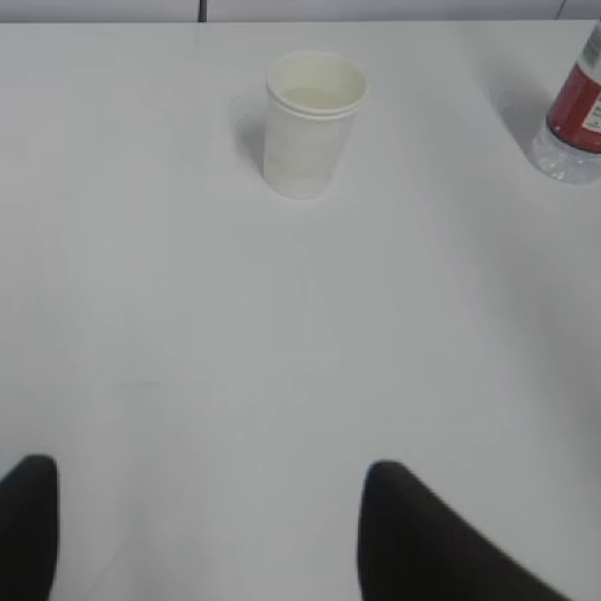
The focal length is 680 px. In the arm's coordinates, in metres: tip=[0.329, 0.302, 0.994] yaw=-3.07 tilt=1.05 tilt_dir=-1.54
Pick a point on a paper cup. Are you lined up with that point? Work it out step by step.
Paper cup: at (317, 89)
Spot straight below the gripper: below the picture
Gap right in the picture ≈ 0.089 m
Gap up in the picture ≈ 0.394 m
Picture right, in the arm's axes = (cos(yaw), sin(yaw)) = (cos(-3.07), sin(-3.07)) = (-0.997, -0.072)
Picture up, in the arm's axes = (-sin(yaw), cos(yaw)) = (0.072, -0.997)
Move = gap right × picture right + gap up × picture up = 0.089 × (-0.997, -0.072) + 0.394 × (0.072, -0.997) = (-0.060, -0.399) m
New position = tip + move = (0.329, 0.302) + (-0.060, -0.399) = (0.269, -0.097) m
Length of the move = √((-0.060)² + (-0.399)²) = 0.403 m
Lined up (within 0.02 m)? 0.403 ≥ 0.02, so no
